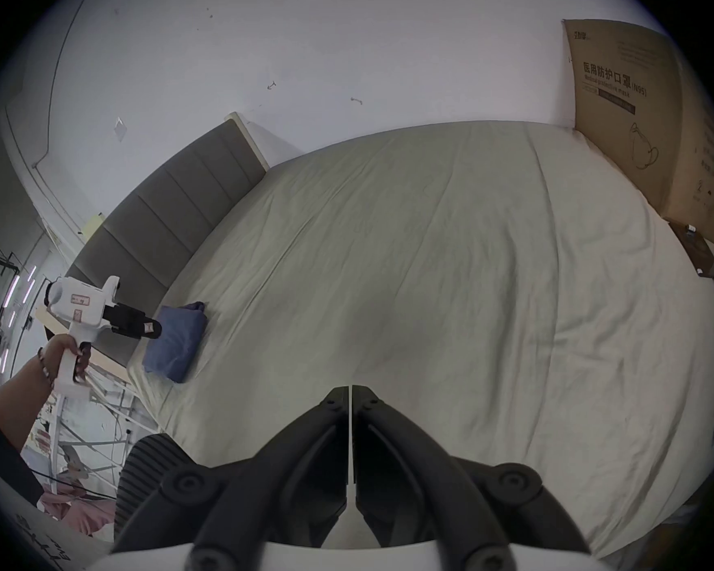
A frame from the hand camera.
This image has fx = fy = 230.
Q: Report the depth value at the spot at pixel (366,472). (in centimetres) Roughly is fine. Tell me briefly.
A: 8 centimetres.
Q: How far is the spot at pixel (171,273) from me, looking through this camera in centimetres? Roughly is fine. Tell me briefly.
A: 66 centimetres.
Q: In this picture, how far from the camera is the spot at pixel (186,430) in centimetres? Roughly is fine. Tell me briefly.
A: Approximately 28 centimetres.
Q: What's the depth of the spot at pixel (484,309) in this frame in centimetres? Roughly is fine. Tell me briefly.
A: The depth is 26 centimetres.
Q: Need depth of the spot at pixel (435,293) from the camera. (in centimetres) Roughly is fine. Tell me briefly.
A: Close to 30 centimetres.
